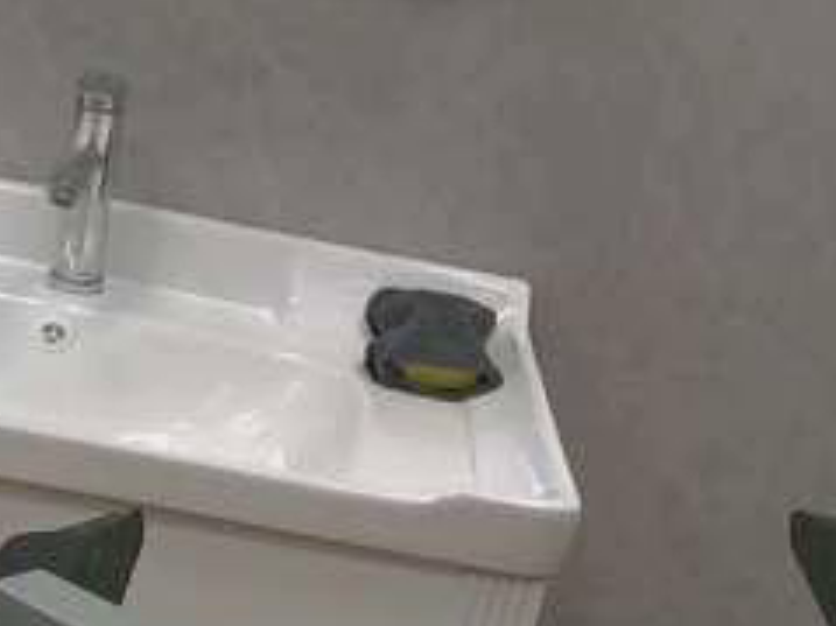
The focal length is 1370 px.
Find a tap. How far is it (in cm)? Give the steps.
Position in the image: (82, 176)
Edges: (68, 292), (93, 73)
Apparent span = sqrt((93 - 68)^2 + (292 - 73)^2) = 220 px
True span ≈ 18.9 cm
Depth = focal length * true span / apparent span = 1370 * 18.9 / 220 = 117.7 cm
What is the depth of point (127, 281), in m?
1.202
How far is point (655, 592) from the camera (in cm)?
128.9
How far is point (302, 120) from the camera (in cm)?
119.9
